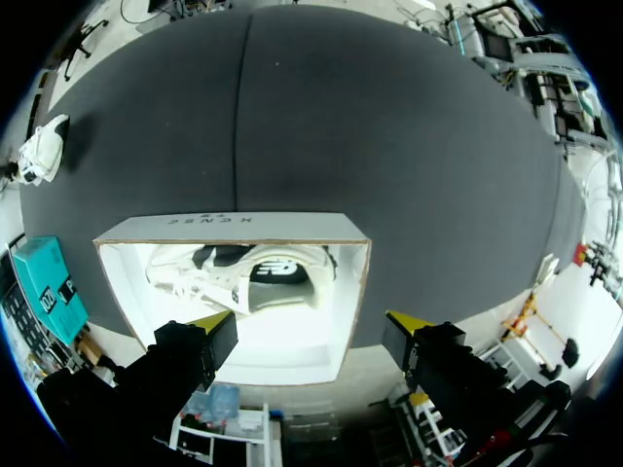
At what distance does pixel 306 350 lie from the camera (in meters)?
0.392

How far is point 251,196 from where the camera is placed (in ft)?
0.900

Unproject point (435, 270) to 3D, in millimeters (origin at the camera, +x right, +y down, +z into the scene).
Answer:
(257, 67, 370)

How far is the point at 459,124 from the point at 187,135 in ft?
1.491

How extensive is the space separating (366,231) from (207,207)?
0.801ft

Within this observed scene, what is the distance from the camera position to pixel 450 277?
1.266 ft

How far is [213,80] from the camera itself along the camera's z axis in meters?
0.201

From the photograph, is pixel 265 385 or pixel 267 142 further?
pixel 265 385

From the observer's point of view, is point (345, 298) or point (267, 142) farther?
point (345, 298)

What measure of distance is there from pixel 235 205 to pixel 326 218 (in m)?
0.131

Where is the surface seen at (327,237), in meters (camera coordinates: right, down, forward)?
(0.016, -0.001, 0.211)

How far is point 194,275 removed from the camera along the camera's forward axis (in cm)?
21.7

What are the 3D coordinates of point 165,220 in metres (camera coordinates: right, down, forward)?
(-0.215, -0.027, 0.247)

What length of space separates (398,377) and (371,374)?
55.5 centimetres

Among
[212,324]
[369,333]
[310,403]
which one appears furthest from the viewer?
[310,403]

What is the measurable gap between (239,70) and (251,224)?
223 mm

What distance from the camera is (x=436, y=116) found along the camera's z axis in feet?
0.832

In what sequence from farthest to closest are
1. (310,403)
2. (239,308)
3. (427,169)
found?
(310,403) → (427,169) → (239,308)

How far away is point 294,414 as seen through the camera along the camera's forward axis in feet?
7.066

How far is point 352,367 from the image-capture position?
5.644ft

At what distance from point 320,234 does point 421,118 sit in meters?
0.255

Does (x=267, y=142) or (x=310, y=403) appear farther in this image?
(x=310, y=403)

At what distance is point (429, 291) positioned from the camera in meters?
0.390
